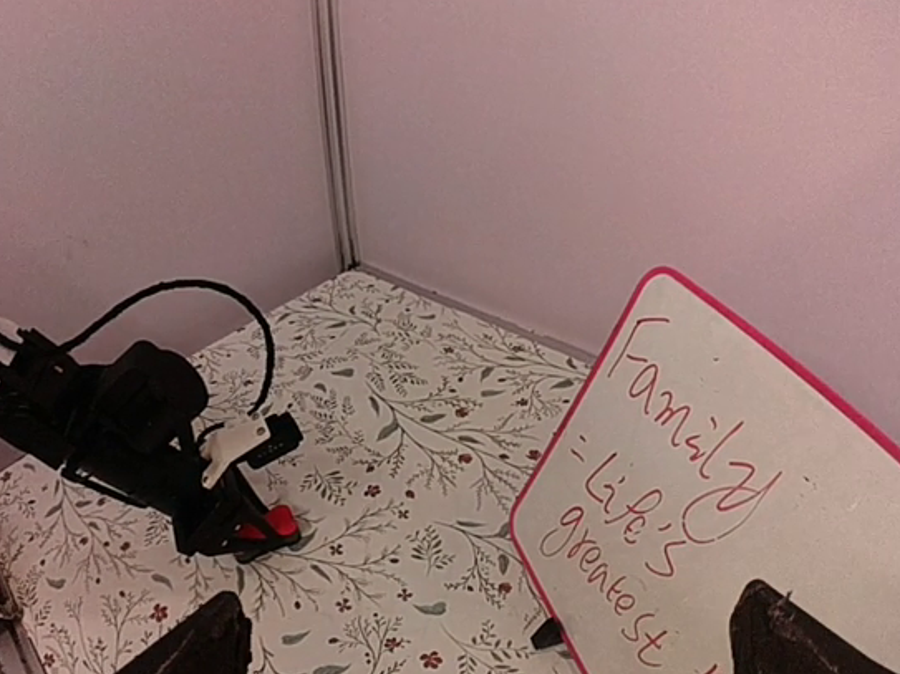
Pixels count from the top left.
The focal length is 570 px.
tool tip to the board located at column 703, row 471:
27.7 cm
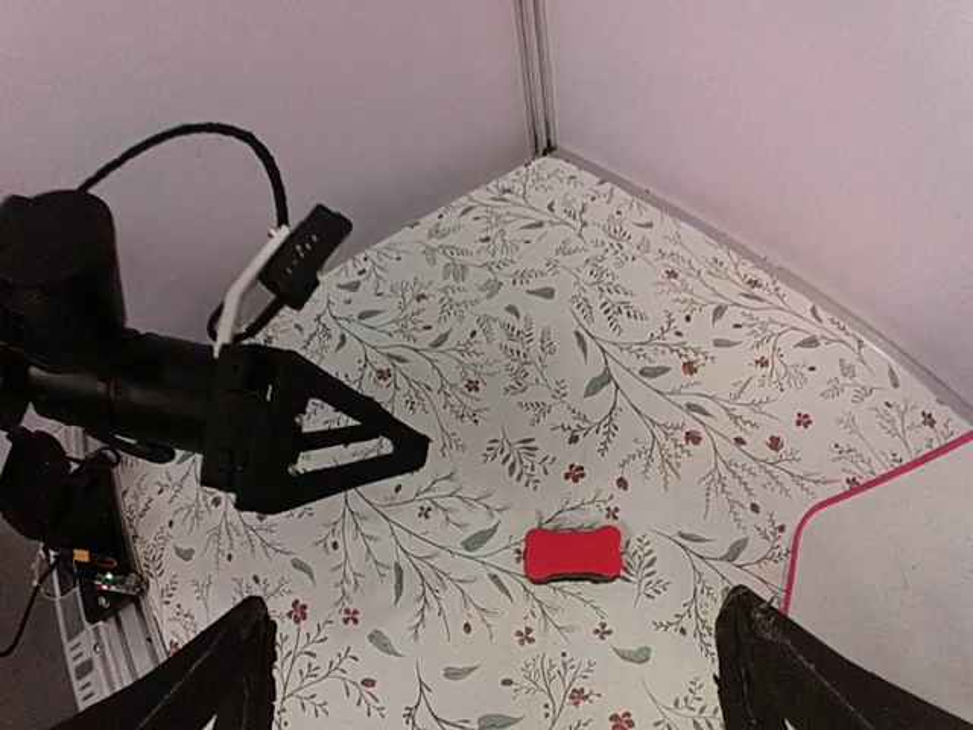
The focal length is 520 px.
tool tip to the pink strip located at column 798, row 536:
33.0 cm
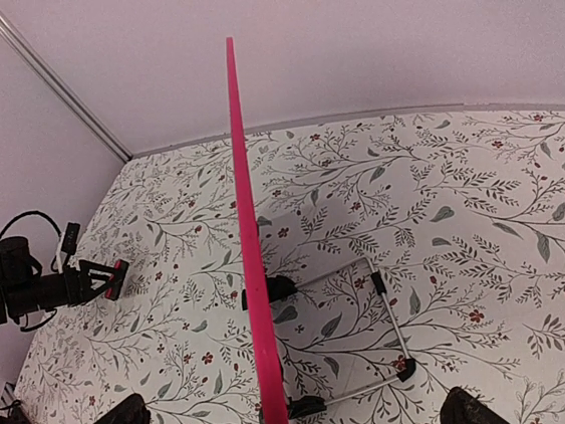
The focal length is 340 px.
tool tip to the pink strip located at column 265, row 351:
2.5 cm
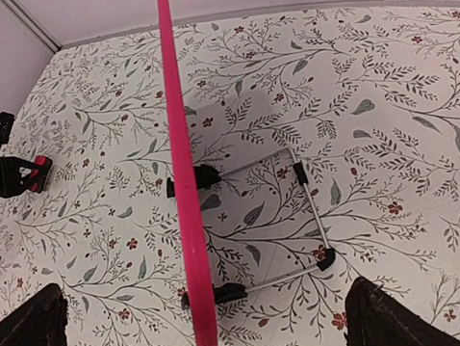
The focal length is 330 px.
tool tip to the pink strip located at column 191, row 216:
3.1 cm
